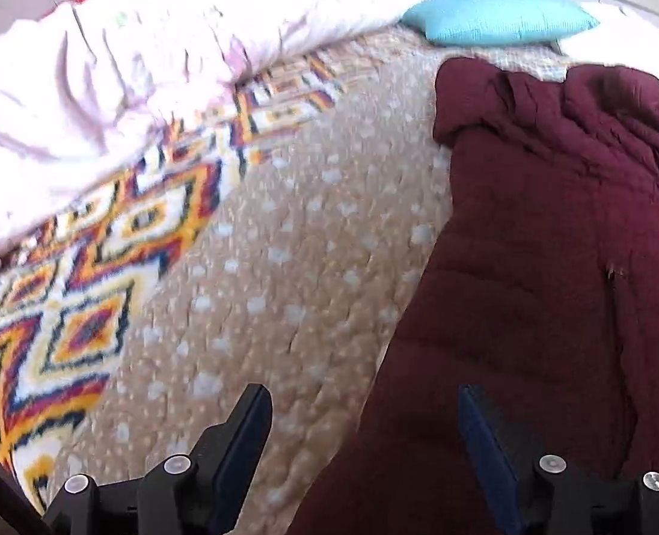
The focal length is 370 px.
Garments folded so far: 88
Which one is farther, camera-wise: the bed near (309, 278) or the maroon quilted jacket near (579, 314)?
The bed
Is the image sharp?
No, it looks somewhat soft and blurry, with bright washed-out areas near the top.
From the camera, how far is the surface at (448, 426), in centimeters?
12.9 centimeters
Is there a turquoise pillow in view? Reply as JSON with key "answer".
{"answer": "yes"}
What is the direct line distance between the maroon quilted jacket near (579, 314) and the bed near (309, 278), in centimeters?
15.7 centimeters
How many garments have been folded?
So far, 88 garments have been folded.
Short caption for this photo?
Gripper over bedding and maroon garment
